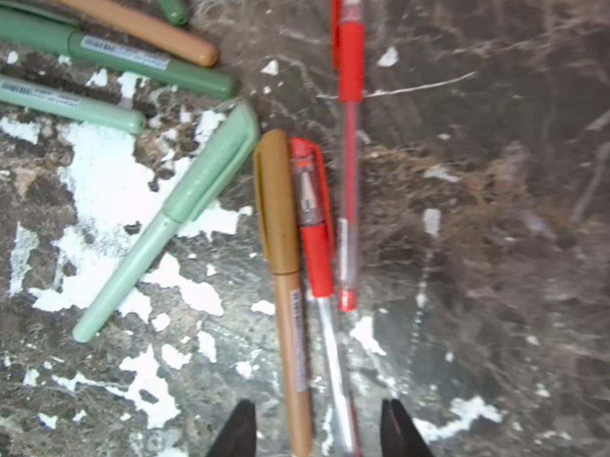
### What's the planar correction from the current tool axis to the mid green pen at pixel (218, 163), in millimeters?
Left by 41 mm; up by 25 mm

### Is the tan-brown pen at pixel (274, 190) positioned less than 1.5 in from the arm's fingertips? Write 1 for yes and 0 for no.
0

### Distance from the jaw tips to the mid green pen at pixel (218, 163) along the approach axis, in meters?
0.083 m

